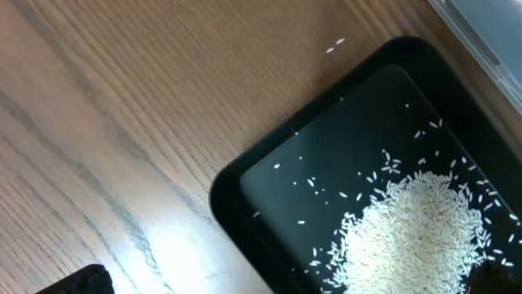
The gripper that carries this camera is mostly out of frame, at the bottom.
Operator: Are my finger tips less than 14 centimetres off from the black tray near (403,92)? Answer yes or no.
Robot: no
